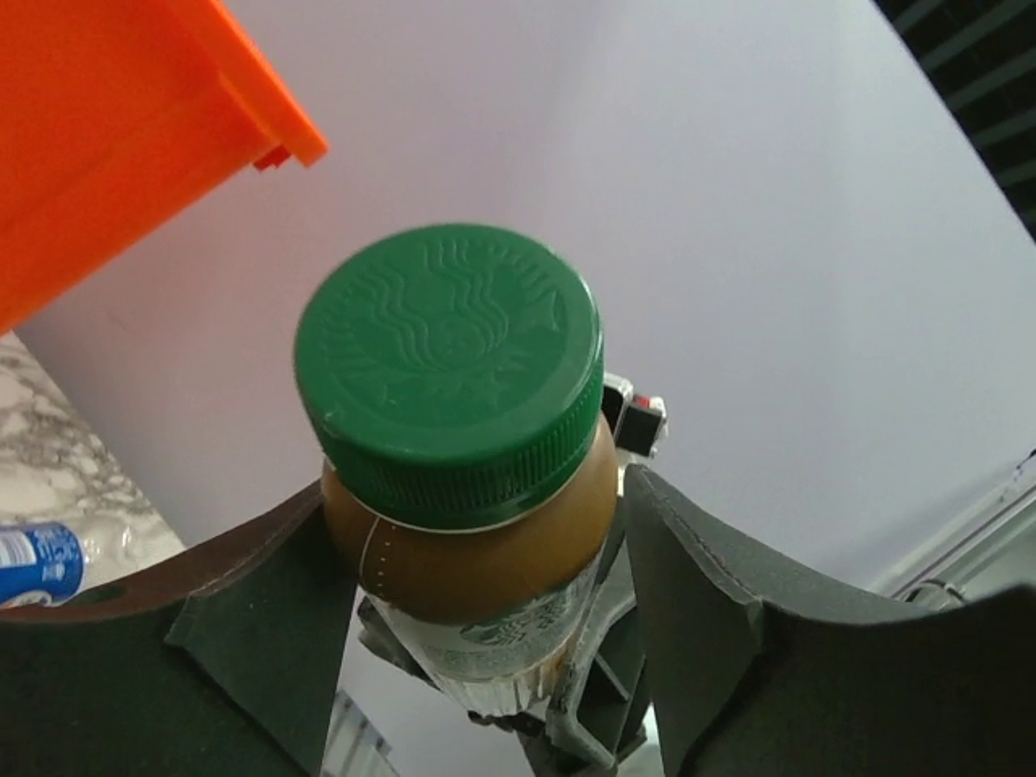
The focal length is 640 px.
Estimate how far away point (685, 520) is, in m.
0.11
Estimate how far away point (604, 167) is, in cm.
70.4
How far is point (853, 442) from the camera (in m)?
0.73
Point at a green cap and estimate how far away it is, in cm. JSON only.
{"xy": [450, 347], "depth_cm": 7.9}
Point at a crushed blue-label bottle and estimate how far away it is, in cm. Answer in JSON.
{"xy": [41, 554], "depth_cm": 42.7}
